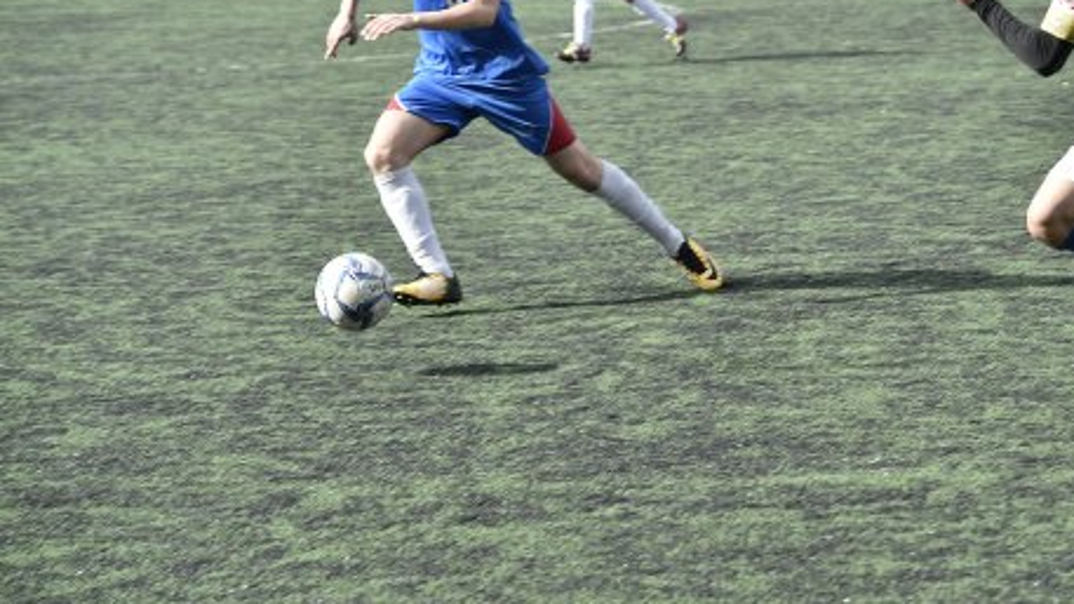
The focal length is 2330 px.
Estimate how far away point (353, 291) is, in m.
7.816
